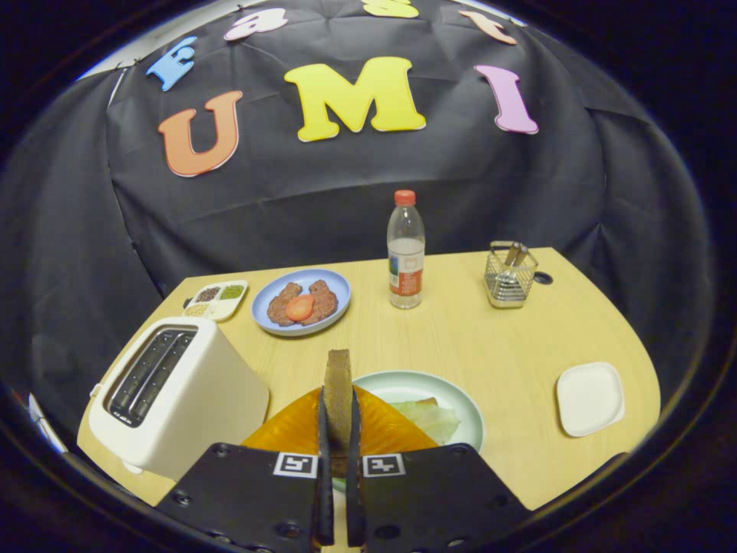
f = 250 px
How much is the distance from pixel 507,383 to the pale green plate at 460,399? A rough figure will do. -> Approx. 9 cm.
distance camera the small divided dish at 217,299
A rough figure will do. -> Approx. 51 cm.
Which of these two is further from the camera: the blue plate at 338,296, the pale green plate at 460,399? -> The blue plate.
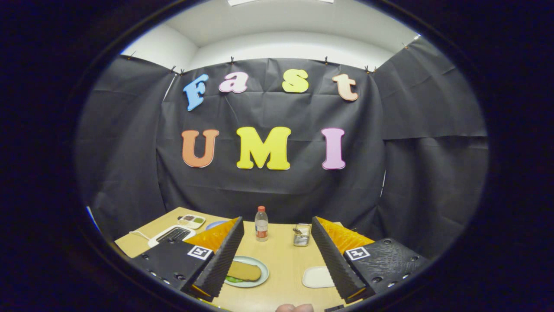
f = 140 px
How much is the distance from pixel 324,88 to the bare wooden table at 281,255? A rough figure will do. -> Approx. 120 cm.
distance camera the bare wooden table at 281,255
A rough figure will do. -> Approx. 46 cm.
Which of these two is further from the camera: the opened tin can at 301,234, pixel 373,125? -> Pixel 373,125.
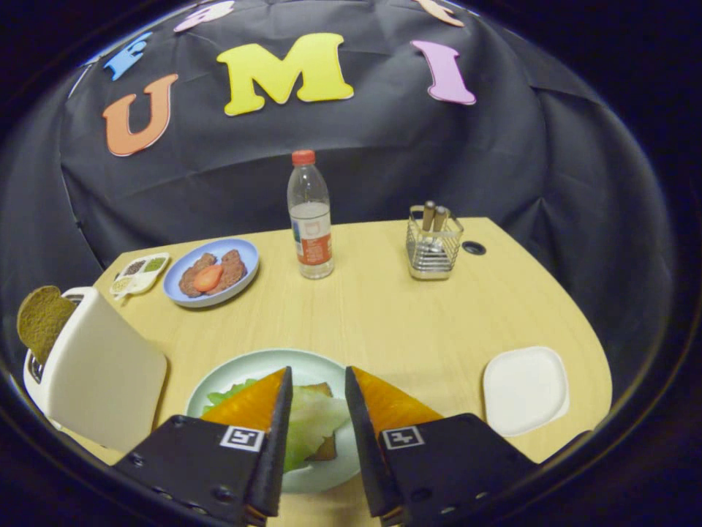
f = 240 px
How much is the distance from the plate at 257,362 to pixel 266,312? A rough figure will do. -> Approx. 11 cm.
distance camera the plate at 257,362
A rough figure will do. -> Approx. 24 cm.
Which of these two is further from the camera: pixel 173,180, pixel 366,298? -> Pixel 173,180.
